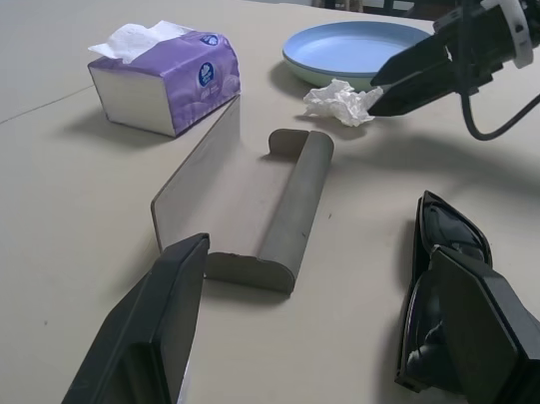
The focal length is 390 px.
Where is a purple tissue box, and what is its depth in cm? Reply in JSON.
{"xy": [186, 76], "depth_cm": 37.1}
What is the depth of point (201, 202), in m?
0.289
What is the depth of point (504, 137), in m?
0.381
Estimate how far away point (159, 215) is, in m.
0.228
